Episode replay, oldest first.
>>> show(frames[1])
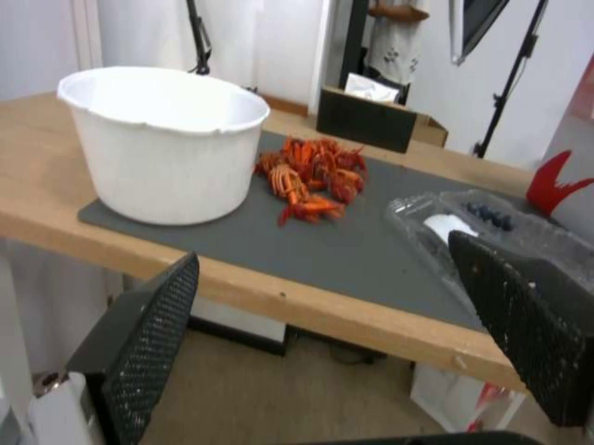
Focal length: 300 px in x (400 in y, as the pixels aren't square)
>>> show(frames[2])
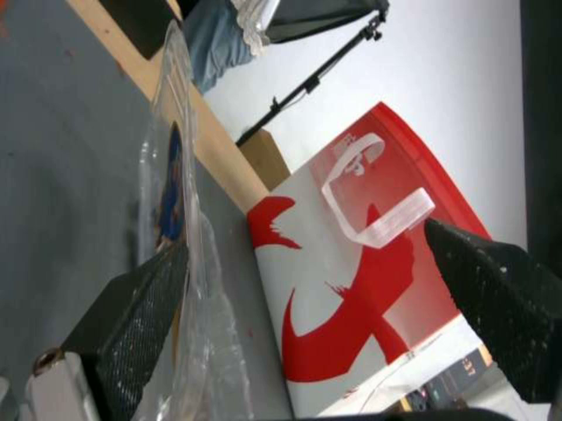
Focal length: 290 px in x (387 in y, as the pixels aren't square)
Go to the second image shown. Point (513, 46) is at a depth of 268.3 cm.
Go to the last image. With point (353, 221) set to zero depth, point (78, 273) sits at -19.7 cm.
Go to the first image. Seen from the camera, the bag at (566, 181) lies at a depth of 53.9 cm.
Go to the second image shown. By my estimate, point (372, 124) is 44.7 cm from the camera.
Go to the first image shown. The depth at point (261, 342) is 121.9 cm.
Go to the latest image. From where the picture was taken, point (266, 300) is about 45.6 cm away.
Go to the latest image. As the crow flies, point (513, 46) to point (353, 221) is 338.3 cm.
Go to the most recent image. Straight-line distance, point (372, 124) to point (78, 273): 40.6 cm.
